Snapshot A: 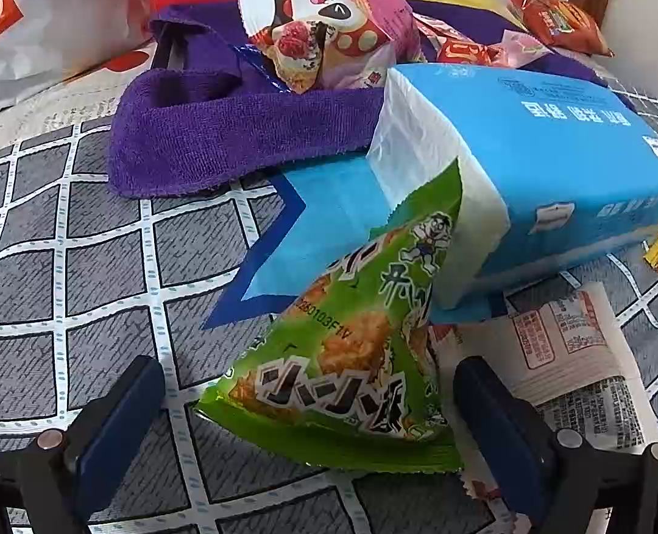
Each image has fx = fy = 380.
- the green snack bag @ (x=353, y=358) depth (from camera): 2.9 inches.
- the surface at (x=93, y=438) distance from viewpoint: 2.5 inches.
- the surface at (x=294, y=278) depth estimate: 5.4 inches.
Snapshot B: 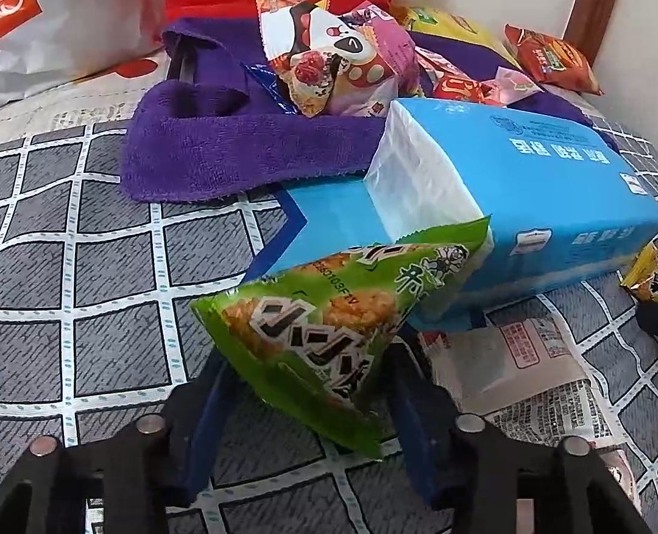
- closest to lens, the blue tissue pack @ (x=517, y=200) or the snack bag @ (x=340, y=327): The snack bag.
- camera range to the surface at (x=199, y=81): 9.4 inches.
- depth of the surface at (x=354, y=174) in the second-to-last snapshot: 6.8 inches.
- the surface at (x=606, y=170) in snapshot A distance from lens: 4.2 inches.
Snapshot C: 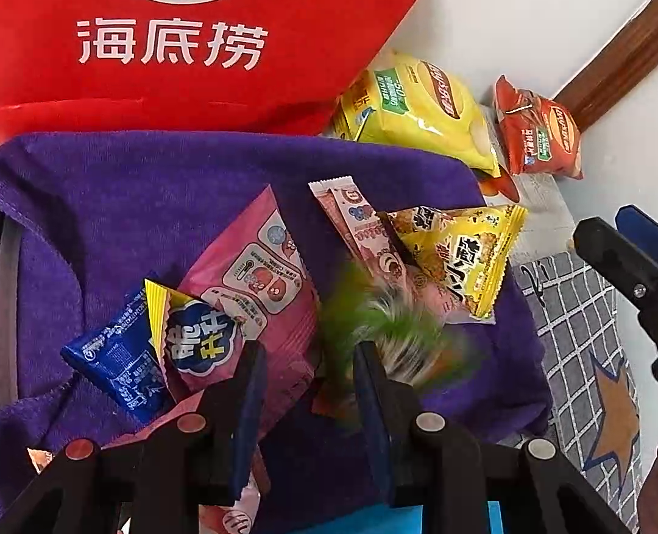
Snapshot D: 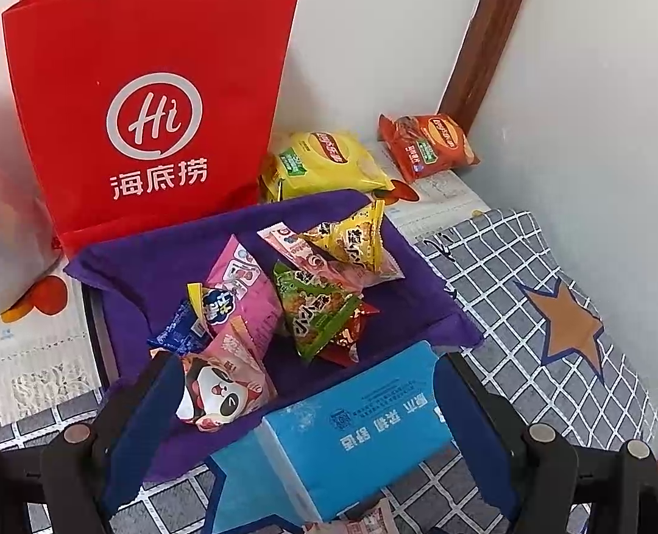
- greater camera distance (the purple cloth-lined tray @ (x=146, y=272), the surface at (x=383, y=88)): The surface at (x=383, y=88).
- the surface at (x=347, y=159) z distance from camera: 19.6 inches.
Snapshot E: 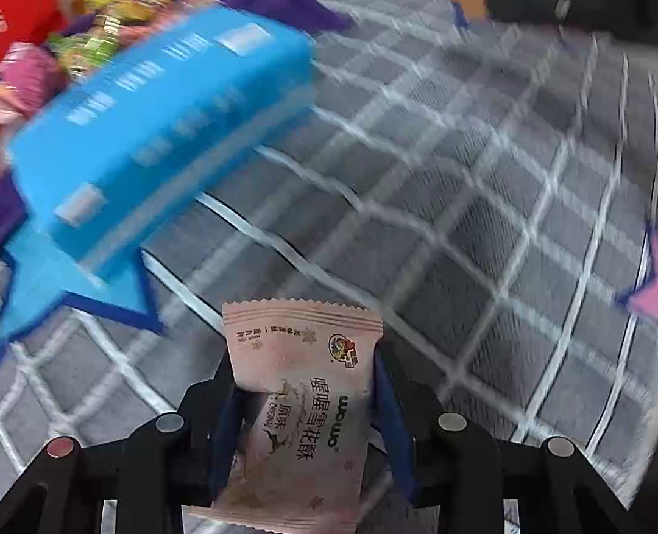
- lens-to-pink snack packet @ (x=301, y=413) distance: 3.8 inches.
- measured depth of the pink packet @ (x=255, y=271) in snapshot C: 5.6 inches.
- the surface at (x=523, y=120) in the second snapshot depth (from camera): 6.2 inches.
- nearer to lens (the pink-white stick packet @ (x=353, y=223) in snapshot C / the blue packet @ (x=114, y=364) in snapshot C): The blue packet.
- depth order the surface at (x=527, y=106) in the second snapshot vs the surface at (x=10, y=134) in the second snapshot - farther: The surface at (x=527, y=106) in the second snapshot.
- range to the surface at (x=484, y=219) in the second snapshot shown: 4.0 inches.
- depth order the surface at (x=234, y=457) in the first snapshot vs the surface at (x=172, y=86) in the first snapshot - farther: The surface at (x=172, y=86) in the first snapshot.
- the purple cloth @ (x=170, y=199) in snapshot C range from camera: 8.0 inches.
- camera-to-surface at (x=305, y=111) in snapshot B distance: 6.2 inches.
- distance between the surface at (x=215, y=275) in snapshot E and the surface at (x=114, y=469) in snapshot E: 4.4 inches.
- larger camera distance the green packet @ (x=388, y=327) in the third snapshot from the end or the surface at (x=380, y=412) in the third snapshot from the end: The green packet @ (x=388, y=327) in the third snapshot from the end.
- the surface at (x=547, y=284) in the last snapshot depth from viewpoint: 6.3 inches.
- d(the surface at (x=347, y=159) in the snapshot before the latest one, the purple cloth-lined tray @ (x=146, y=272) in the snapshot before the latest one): 11.8 inches.
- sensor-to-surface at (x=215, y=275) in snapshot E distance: 6.5 inches.
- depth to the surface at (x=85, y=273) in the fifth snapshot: 5.9 inches.
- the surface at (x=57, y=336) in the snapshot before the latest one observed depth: 11.0 inches.
